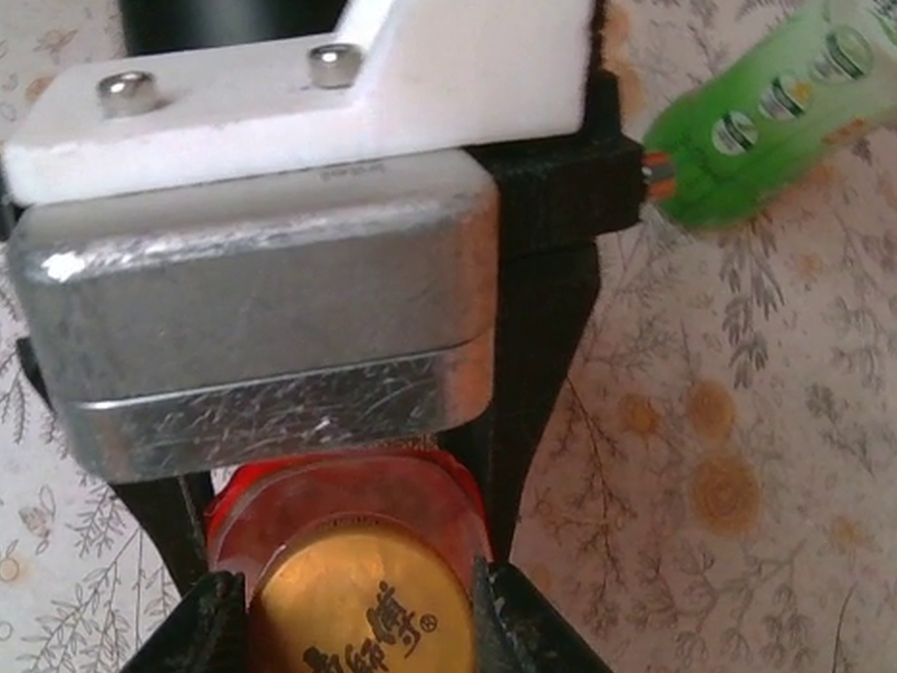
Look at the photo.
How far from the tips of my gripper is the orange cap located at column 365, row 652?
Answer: 0.9cm
